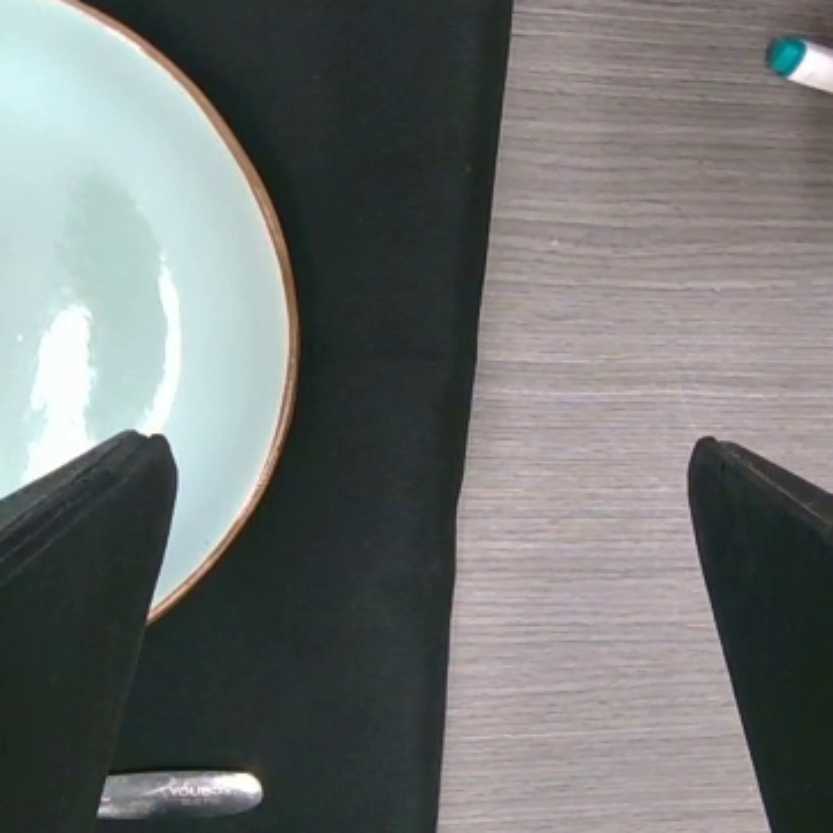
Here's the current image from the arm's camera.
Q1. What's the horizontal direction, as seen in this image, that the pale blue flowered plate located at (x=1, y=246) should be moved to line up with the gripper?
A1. right

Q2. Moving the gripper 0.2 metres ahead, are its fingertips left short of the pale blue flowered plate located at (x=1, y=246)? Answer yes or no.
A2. no

